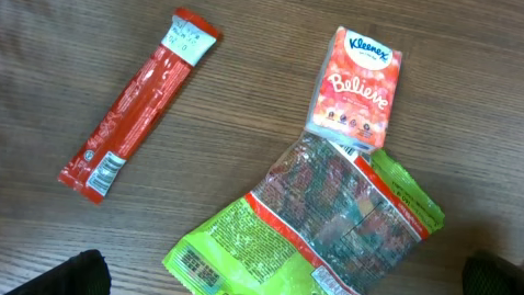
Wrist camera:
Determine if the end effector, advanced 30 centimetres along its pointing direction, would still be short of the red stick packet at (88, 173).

no

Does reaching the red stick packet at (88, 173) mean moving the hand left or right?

left

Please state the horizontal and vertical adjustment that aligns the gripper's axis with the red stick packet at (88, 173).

left by 14.2 centimetres and down by 5.7 centimetres

